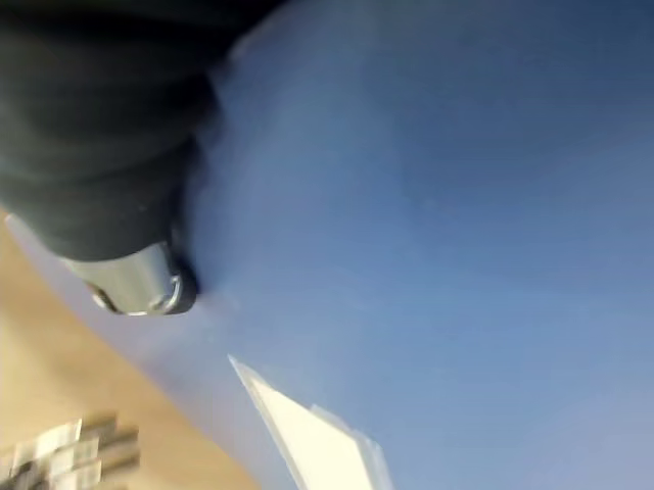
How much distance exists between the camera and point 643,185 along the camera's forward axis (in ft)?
0.319

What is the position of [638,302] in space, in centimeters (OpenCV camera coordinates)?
(11.9, 1.7, 11.3)

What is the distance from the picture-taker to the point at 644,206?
0.100 m

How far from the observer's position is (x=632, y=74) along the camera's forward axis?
3.36 inches

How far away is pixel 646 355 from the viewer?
0.394 ft

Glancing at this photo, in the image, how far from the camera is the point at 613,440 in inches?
5.67

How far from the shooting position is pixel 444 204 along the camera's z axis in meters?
0.131

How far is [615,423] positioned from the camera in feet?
0.458

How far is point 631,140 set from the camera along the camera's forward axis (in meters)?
0.093

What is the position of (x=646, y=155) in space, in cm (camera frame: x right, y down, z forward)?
(10.2, -3.2, 9.4)

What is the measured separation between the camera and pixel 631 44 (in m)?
0.082
